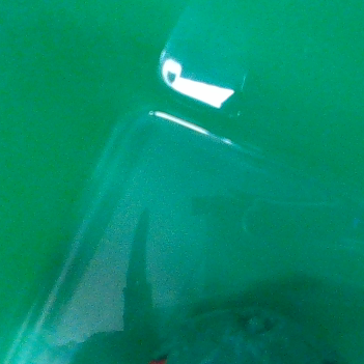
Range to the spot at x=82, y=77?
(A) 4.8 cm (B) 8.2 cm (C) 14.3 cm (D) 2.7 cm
C
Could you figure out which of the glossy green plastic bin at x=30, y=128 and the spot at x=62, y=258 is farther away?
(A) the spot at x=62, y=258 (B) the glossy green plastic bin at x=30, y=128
A
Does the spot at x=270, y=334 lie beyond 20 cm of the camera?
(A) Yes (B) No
B
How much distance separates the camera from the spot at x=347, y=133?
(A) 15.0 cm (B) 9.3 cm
A
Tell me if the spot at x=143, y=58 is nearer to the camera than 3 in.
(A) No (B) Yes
A
